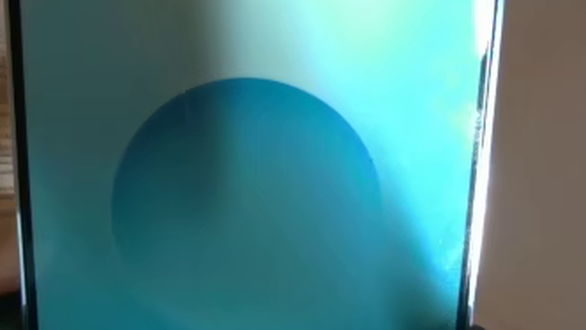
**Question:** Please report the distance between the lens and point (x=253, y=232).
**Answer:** ~8.6 cm

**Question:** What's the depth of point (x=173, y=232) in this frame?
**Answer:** ~8.5 cm

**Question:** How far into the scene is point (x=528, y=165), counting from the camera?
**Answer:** ~85.3 cm

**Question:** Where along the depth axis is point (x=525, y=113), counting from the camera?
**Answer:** ~85.8 cm

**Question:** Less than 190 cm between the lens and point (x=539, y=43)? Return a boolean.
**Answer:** true

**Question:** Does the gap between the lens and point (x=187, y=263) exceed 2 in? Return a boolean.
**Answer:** true

